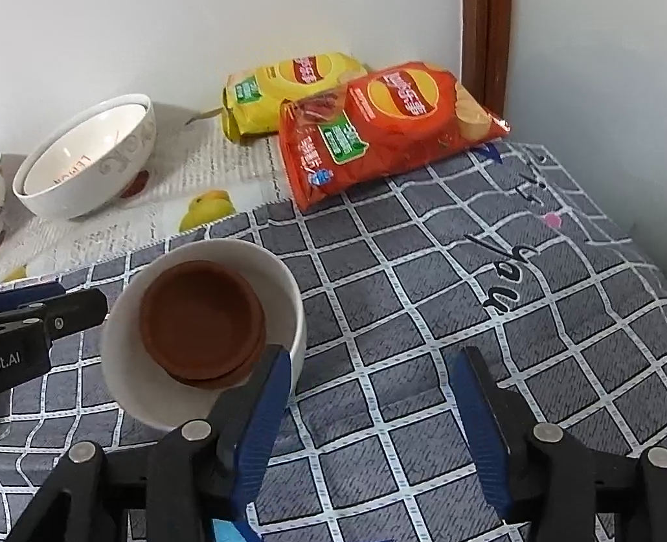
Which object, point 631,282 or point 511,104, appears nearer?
point 631,282

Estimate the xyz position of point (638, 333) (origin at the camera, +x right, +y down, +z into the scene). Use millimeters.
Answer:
(197, 44, 203)

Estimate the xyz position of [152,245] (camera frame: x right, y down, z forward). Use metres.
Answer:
(-0.163, -0.021, 0.331)

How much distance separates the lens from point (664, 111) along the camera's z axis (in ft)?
0.835

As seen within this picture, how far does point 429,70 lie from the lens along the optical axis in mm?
330

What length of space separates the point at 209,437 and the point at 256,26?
50.4 centimetres

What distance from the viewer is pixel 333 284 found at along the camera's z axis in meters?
0.275

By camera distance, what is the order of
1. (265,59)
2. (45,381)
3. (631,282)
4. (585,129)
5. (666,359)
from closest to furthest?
(666,359), (631,282), (45,381), (585,129), (265,59)

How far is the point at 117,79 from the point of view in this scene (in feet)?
1.413

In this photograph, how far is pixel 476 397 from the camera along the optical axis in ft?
0.292

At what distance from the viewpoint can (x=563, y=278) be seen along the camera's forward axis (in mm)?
233

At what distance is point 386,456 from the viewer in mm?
196

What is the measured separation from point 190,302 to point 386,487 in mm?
153

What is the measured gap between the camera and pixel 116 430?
0.225 meters

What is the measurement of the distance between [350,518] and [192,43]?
523 millimetres

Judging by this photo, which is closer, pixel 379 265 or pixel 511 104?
pixel 379 265

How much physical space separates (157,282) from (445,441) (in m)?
0.188

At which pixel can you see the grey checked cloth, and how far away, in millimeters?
(494, 293), 236 millimeters
